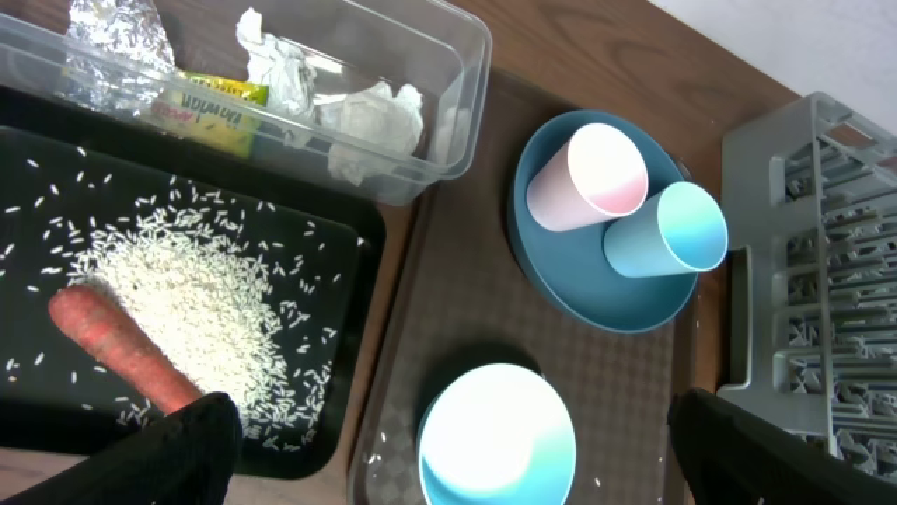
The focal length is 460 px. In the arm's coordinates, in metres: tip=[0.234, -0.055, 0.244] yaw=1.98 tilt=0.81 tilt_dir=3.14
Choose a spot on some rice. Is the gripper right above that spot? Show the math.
Rice: pixel (196, 286)
Spot straight below the gripper: (309, 386)
Offset right in the picture ≈ -0.079 m
Offset up in the picture ≈ 0.064 m
Picture right, in the arm's axes = (cos(yaw), sin(yaw)) = (cos(1.98), sin(1.98)) = (-0.398, 0.917)
Picture up, in the arm's axes = (-sin(yaw), cos(yaw)) = (-0.917, -0.398)
Move = offset right · picture right + offset up · picture up = -0.079 · (-0.398, 0.917) + 0.064 · (-0.917, -0.398) = (-0.027, -0.098) m
New position = tip + move = (0.234, -0.055) + (-0.027, -0.098) = (0.207, -0.153) m
Distance to move = √((-0.027)² + (-0.098)²) = 0.102 m
Lined up (within 0.02 m)? 0.102 ≥ 0.02, so no
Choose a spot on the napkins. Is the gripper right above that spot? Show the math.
Napkins: pixel (367, 119)
Spot straight below the gripper: (309, 386)
Offset right in the picture ≈ 0.021 m
Offset up in the picture ≈ 0.195 m
Picture right, in the arm's axes = (cos(yaw), sin(yaw)) = (cos(1.98), sin(1.98)) = (-0.398, 0.917)
Picture up, in the arm's axes = (-sin(yaw), cos(yaw)) = (-0.917, -0.398)
Move = offset right · picture right + offset up · picture up = 0.021 · (-0.398, 0.917) + 0.195 · (-0.917, -0.398) = (-0.187, -0.058) m
New position = tip + move = (0.234, -0.055) + (-0.187, -0.058) = (0.047, -0.113) m
Distance to move = √((-0.187)² + (-0.058)²) = 0.196 m
Lined up (within 0.02 m)? 0.196 ≥ 0.02, so no
